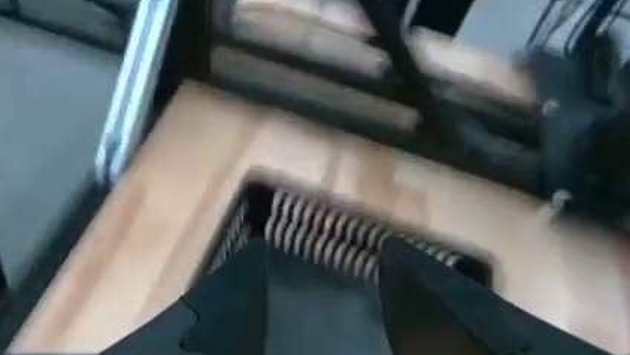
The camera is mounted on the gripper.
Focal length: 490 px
[request] Judging from the image, how far is the surface at [217, 163] from the surface at [114, 49] in centimetres?
[reply] 15.3
[request] Estimate the extra distance from the camera to the surface at [170, 120] compared with the surface at [232, 352]. (Unit: centimetres)
[reply] 33.0
[request] depth from camera for the surface at [251, 41]
(Unit: centimetres)
[reply] 45.1
